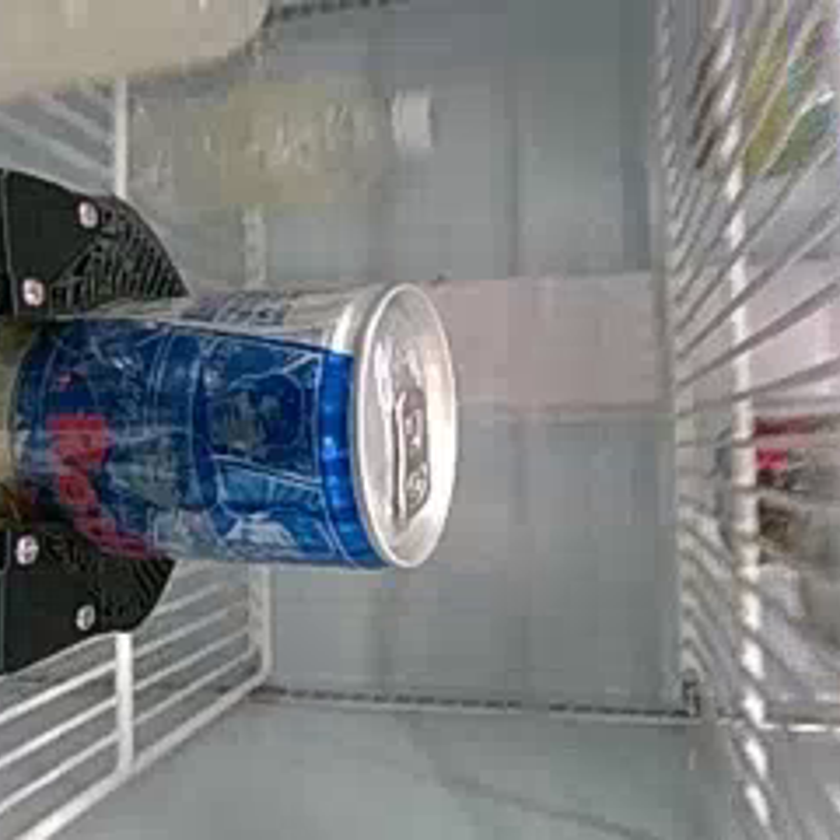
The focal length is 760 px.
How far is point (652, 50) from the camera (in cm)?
48.6
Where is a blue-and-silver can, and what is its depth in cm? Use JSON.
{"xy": [222, 428], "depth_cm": 12.5}
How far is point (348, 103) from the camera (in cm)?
36.9
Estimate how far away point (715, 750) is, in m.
0.395
